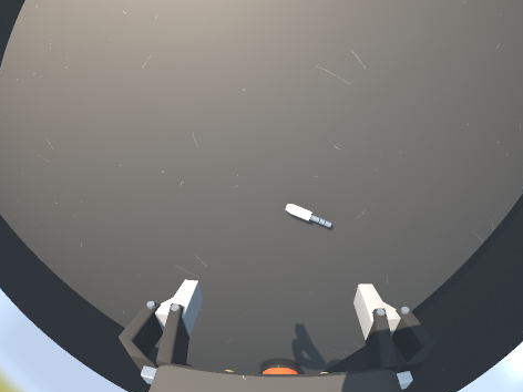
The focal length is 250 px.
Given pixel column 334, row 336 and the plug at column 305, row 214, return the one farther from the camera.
Pixel column 334, row 336 is the farther one.
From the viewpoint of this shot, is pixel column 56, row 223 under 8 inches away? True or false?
false
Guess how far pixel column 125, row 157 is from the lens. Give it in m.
It's 0.299 metres away.
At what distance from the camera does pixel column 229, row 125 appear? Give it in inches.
Its depth is about 10.8 inches.
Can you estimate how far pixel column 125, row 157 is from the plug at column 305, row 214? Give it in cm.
It comes to 25.1 centimetres.
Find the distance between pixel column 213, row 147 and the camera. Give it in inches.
Somewhere near 11.2 inches.
